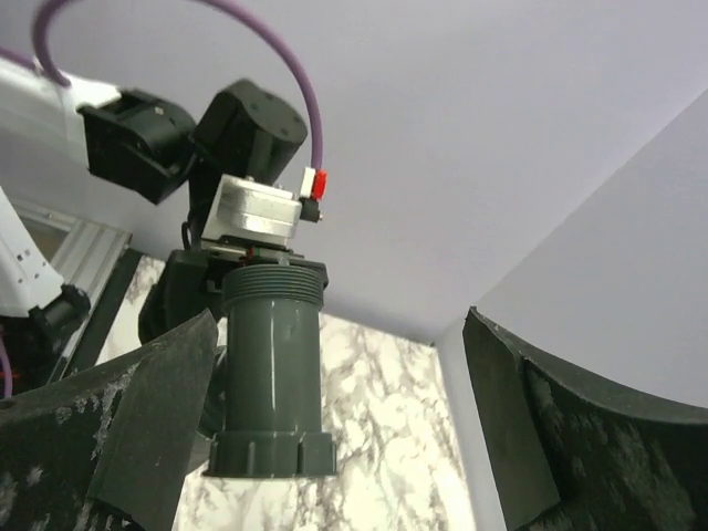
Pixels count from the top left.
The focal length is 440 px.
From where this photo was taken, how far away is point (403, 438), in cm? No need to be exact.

Its depth is about 86 cm.

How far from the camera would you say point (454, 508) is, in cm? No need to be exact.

The depth is 82 cm.

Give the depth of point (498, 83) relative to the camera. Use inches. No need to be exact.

Roughly 26 in from the viewpoint.

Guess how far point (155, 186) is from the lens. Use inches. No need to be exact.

Its depth is about 14 in.

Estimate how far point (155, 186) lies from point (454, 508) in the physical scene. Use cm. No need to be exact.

That's roughly 78 cm.

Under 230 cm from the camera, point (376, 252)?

yes

